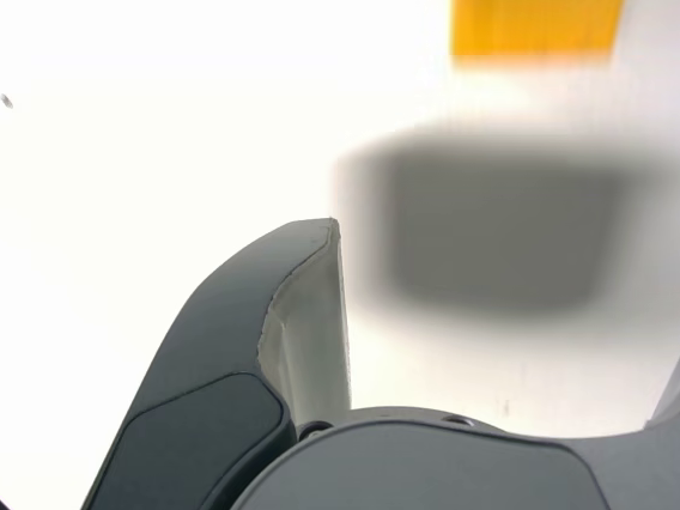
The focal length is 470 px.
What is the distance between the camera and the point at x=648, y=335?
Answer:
20.9 cm
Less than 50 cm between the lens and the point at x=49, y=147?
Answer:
yes
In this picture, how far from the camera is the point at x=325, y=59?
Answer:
17.1 cm
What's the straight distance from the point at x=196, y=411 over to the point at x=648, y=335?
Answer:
21.3 cm
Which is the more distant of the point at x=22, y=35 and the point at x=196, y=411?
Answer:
the point at x=22, y=35
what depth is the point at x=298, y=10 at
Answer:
16.4 cm
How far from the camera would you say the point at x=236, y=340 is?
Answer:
8.0 cm
